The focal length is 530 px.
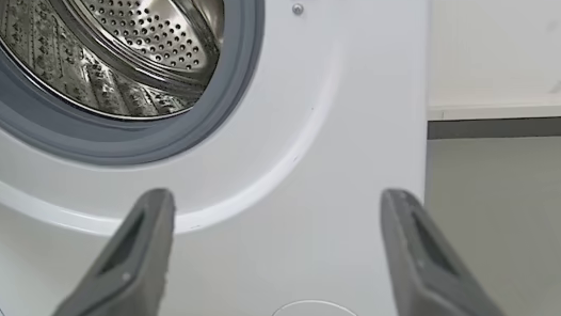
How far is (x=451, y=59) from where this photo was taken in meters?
1.019

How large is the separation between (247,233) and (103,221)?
0.167m

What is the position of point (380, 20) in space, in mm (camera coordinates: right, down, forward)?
(75, -104, 404)

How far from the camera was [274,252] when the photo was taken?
1.806ft

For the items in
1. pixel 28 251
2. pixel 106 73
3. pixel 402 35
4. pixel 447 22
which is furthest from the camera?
pixel 447 22

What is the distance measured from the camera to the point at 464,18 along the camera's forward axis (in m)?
0.977

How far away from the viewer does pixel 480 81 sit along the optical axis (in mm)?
1034

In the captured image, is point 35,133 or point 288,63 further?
point 35,133

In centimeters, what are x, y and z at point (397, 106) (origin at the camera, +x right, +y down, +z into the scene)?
(9.5, -4.3, 43.9)

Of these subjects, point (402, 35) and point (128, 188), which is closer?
point (402, 35)

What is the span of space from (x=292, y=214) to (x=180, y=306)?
20.4 centimetres

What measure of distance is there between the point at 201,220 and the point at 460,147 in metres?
0.704

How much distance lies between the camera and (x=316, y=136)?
46.6cm

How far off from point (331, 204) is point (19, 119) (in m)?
0.330

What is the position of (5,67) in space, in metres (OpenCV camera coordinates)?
(-0.298, -0.098, 0.563)

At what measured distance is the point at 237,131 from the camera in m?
0.500

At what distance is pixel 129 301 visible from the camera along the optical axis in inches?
3.34

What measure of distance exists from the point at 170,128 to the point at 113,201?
4.78 inches

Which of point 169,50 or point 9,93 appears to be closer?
point 9,93

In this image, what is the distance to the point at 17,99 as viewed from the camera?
21.68 inches

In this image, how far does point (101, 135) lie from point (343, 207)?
0.260 meters

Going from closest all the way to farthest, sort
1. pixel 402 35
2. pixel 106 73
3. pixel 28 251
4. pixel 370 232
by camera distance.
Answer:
1. pixel 402 35
2. pixel 370 232
3. pixel 28 251
4. pixel 106 73

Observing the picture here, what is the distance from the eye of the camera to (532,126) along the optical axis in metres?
1.066
